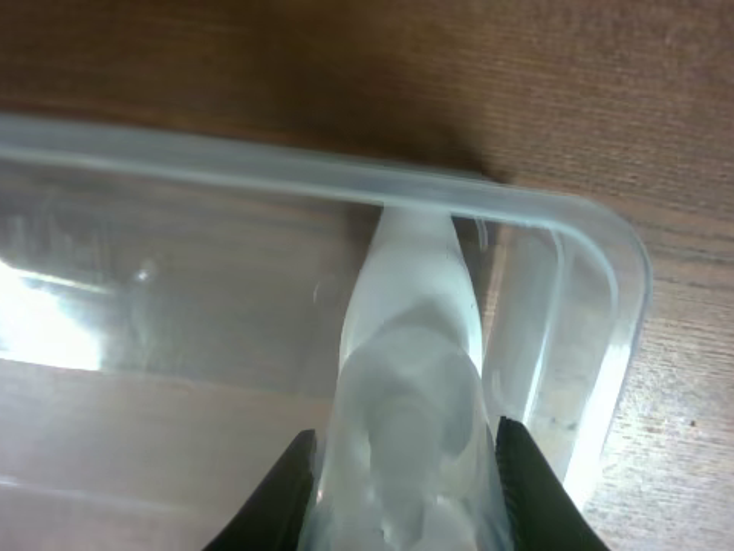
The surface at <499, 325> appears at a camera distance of 212 millimeters.
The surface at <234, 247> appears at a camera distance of 213 millimeters.
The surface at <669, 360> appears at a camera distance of 211 millimeters.
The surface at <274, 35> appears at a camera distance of 183 millimeters.
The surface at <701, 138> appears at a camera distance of 180 millimeters.
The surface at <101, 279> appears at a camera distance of 225 millimeters.
